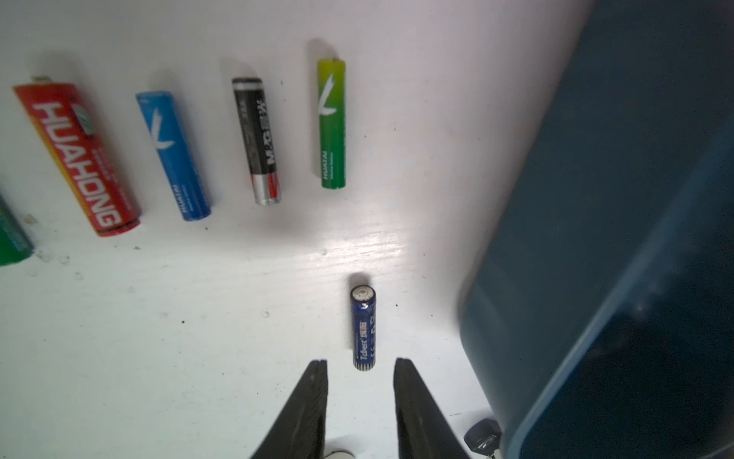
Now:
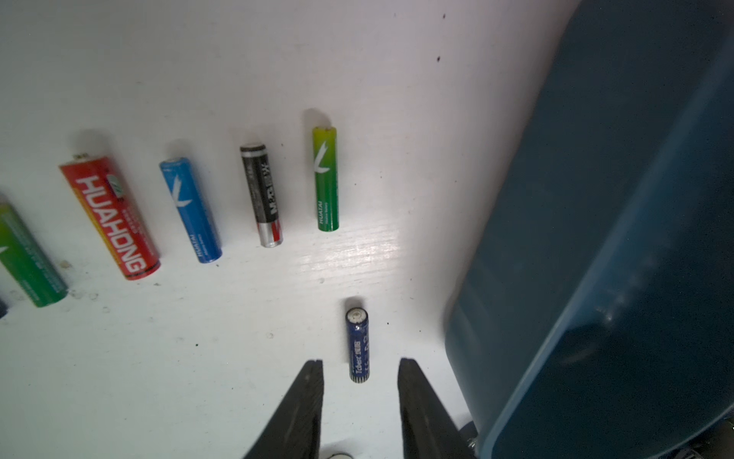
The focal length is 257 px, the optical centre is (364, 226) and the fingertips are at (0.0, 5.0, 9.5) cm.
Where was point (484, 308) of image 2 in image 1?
[511, 285]
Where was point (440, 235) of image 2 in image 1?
[459, 203]
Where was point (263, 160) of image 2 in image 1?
[258, 96]
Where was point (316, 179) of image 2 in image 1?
[321, 123]
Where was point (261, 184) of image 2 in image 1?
[256, 125]
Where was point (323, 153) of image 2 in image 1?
[329, 89]
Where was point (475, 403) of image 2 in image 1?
[497, 399]
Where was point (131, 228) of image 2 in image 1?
[103, 174]
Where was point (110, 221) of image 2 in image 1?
[76, 161]
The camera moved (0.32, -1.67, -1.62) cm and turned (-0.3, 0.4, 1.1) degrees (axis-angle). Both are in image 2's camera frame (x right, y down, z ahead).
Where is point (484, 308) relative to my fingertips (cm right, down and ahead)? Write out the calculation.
Match in image 1: (511, 285)
Lens distortion: small
Corrected for the turn = (511, 285) rotated by (0.3, -0.4, -1.1) degrees = (510, 281)
Parallax in y = 281 - 308 = -27 px
Pixels from centre = 281 - 226 = 55 px
Depth = (focal length * move down - pixels from centre * move ahead) / parallax = (257 * (-1.67) - 55 * (-1.62)) / (-27) = (-429.19 - (-89.1)) / (-27) = -340.09 / (-27) = 12.6 cm
Right of the camera: about 5.9 cm
Down from the camera: about 3.8 cm
From the fingertips = (right, down, depth) - fingertips = (5.9, 3.8, 12.6) - (0.0, 5.0, 9.5) = (5.9, -1.2, 3.1) cm
Would the fingertips close on that exact spot? no
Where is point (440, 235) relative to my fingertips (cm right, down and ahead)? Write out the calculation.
Match in image 1: (459, 203)
Lens distortion: small
Corrected for the turn = (459, 203) rotated by (0.3, -0.4, -1.1) degrees = (457, 200)
Parallax in y = 200 - 235 = -35 px
Pixels from centre = 200 - 226 = -26 px
Depth = (focal length * move down - pixels from centre * move ahead) / parallax = (257 * (-1.67) - (-26) * (-1.62)) / (-35) = (-429.19 - 42.12) / (-35) = -471.31 / (-35) = 13.5 cm
Right of the camera = (x - centre x) * depth / focal length = (440 - 364) * 13.5 / 257 = 4.0 cm
Down from the camera = (y - centre y) * depth / focal length = (235 - 226) * 13.5 / 257 = 0.5 cm
From the fingertips = (right, down, depth) - fingertips = (4.0, 0.5, 13.5) - (0.0, 5.0, 9.5) = (4.0, -4.5, 4.0) cm
Would the fingertips close on that exact spot? no
